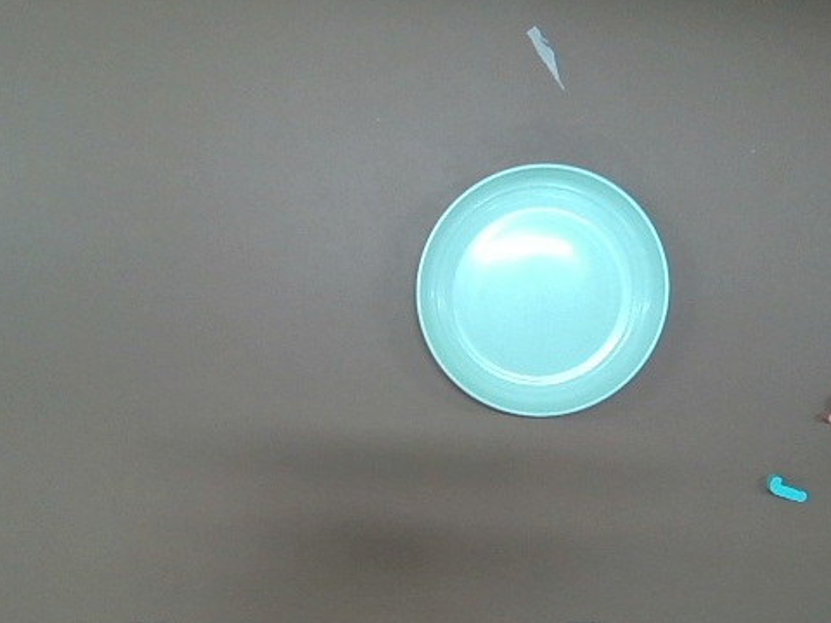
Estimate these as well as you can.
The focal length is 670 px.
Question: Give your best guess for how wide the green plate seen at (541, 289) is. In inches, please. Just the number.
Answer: 7.8

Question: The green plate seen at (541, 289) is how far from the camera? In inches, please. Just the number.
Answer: 21.4

